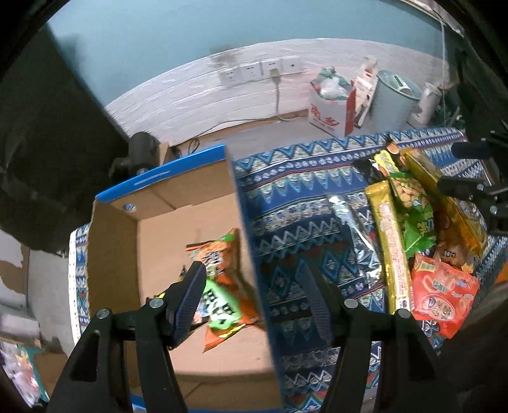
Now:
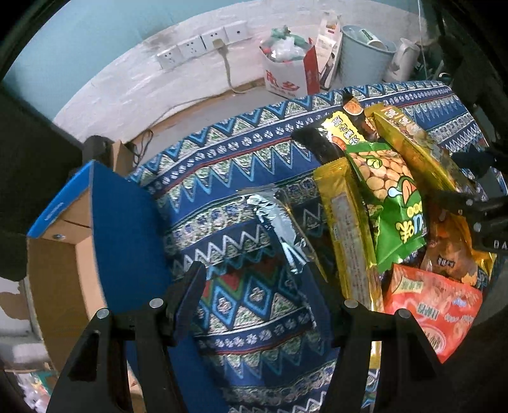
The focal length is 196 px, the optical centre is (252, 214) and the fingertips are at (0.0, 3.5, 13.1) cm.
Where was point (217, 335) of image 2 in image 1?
[293, 301]
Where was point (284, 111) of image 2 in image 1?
[346, 145]
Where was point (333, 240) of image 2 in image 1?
[379, 231]
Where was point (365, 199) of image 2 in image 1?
[397, 209]
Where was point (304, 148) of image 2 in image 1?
[358, 172]
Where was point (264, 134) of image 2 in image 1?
[333, 159]
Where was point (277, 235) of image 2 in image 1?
[348, 224]
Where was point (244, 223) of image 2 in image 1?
[324, 215]
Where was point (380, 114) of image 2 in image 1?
[410, 154]
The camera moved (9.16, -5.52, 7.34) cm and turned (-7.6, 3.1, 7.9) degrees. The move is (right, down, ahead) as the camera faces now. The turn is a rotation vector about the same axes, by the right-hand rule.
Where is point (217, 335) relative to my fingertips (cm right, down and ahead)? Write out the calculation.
Match in image 1: (293, 301)
Lens distortion: too large to triangulate
Depth by eye ~ 17.6 cm
Right of the camera ~ -3.7 cm
Down from the camera ~ 12.9 cm
Offset = (right, down, depth) - fingertips = (-3.7, 12.9, 17.6) - (0.0, 3.5, 13.1) = (-3.7, 9.4, 4.5) cm
Would the fingertips close on that exact spot? no
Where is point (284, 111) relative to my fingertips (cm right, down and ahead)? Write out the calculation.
Match in image 1: (346, 145)
Lens distortion: too large to triangulate
Depth by eye ~ 21.9 cm
Right of the camera ~ 3.9 cm
Down from the camera ~ -12.8 cm
Offset = (right, down, depth) - fingertips = (3.9, -12.8, 21.9) - (0.0, 3.5, 13.1) = (3.9, -16.3, 8.8) cm
Would the fingertips close on that exact spot? no
